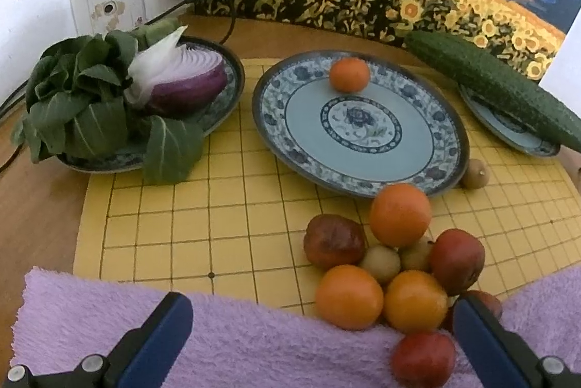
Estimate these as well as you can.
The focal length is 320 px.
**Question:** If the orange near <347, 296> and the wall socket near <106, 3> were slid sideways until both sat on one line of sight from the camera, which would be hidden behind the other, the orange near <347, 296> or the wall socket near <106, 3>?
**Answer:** The wall socket

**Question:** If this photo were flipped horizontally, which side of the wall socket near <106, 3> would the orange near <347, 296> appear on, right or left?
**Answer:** Left

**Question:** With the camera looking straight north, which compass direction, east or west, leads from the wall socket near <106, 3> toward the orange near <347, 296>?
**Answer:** East

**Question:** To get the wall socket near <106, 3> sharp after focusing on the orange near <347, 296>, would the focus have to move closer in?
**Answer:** No

